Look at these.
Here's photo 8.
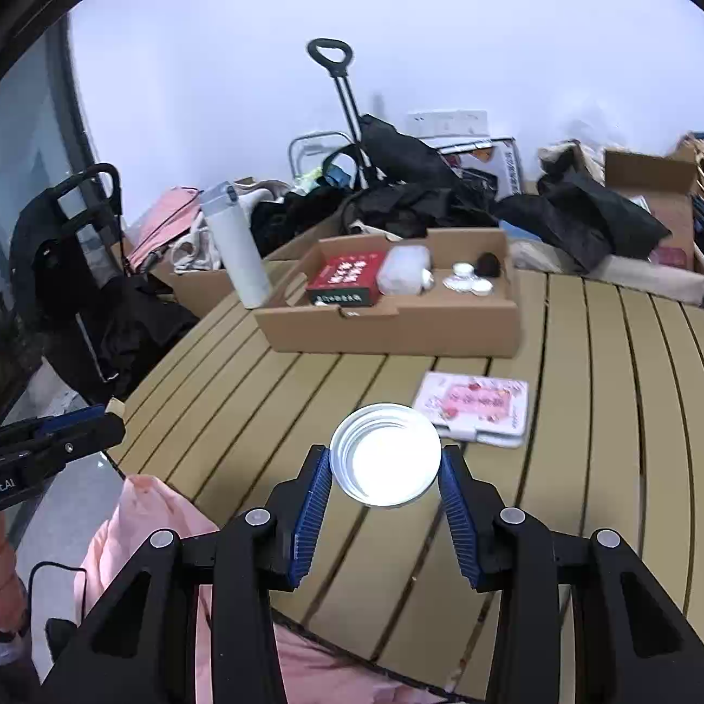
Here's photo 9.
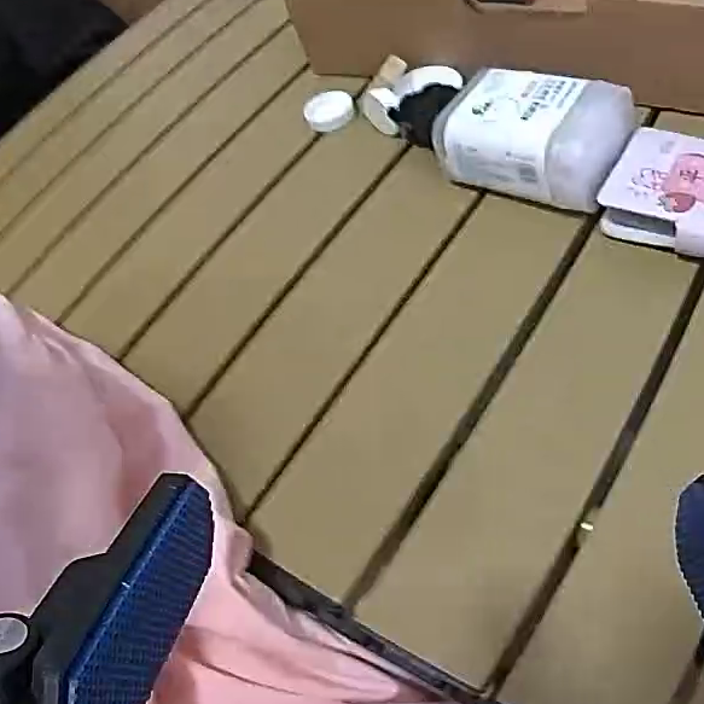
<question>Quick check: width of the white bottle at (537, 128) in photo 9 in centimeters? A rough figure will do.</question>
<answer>9</answer>
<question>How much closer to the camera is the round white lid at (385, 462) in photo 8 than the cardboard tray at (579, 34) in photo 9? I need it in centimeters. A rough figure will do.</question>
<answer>26</answer>
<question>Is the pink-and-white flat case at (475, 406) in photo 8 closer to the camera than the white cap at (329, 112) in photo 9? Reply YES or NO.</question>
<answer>YES</answer>
